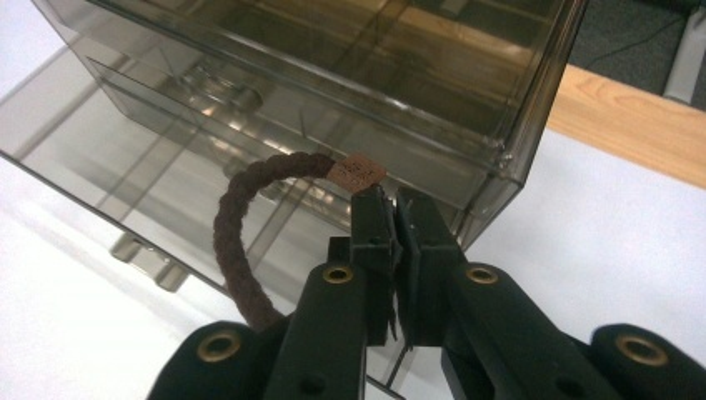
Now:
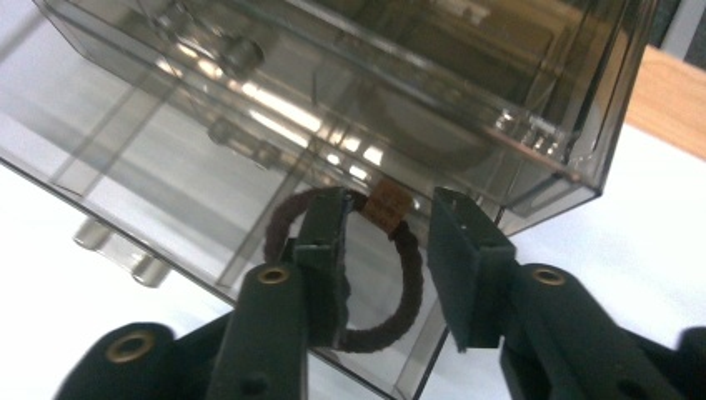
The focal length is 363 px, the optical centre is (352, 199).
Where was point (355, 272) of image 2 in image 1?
hidden
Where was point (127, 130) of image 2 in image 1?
[156, 172]
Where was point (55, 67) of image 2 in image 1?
[101, 124]
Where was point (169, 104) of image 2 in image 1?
[190, 149]
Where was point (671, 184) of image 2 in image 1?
[646, 202]
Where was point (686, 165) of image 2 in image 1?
[659, 185]
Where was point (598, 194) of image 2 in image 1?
[521, 186]
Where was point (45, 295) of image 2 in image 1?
[80, 312]
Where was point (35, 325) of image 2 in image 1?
[71, 338]
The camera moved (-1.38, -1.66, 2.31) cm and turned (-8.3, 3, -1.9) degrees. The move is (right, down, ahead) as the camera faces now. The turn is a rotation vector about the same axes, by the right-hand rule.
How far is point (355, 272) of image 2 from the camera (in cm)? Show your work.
Match in image 1: hidden, so can't triangulate
Depth by eye ~ 17.8 cm
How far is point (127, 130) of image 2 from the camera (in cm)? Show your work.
Match in image 1: (156, 172)
Lens distortion: small
Corrected for the turn = (156, 172) rotated by (8.3, -3, 1.9) degrees = (128, 109)
Shift in y = 109 - 130 = -21 px
Pixels from centre = 109 - 199 = -90 px
Depth = (focal length * move down - pixels from centre * move ahead) / shift = (363 * (-1.66) - (-90) * 2.31) / (-21) = (-602.58 - (-207.9)) / (-21) = -394.68 / (-21) = 18.8 cm
